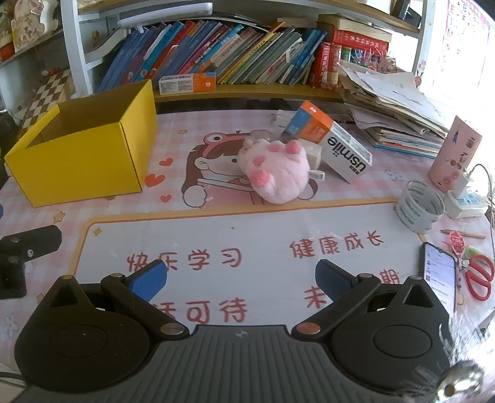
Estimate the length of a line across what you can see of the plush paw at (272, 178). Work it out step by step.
True size ≈ 8.7 cm
Edge pixels: (272, 203), (274, 140)
Apparent size = sqrt((274 - 272)^2 + (203 - 140)^2) = 63 px
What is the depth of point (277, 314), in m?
0.22
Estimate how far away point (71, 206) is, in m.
0.31
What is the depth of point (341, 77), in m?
0.48
